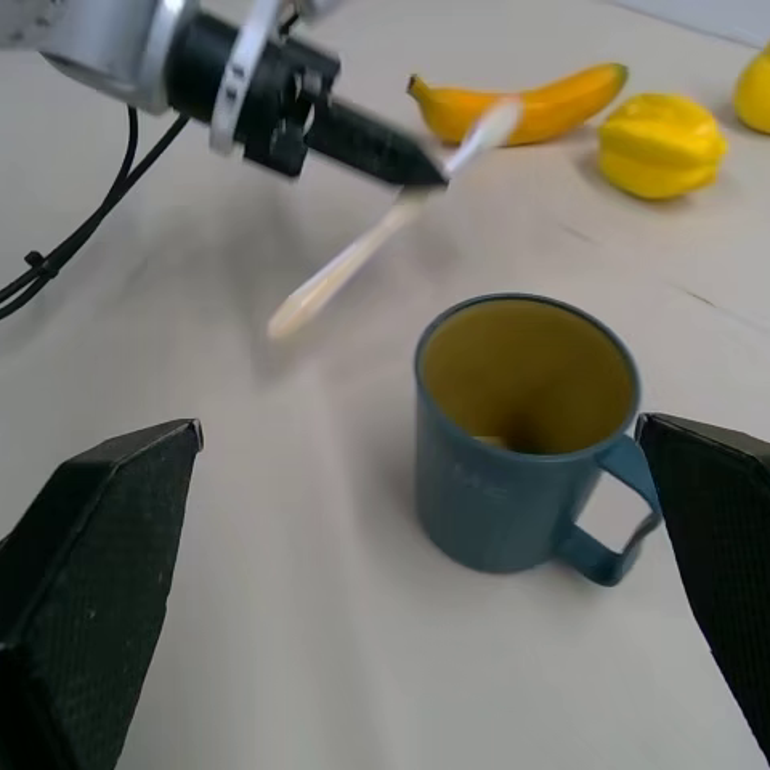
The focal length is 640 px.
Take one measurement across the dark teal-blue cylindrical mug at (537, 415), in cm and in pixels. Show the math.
True size ≈ 10.3 cm
Endpoints: (536, 297), (539, 563)
Size in pixels = √((539 − 536)² + (563 − 297)²) = 266 px
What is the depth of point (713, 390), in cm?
32.4
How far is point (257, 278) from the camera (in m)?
0.377
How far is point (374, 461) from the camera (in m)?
0.295
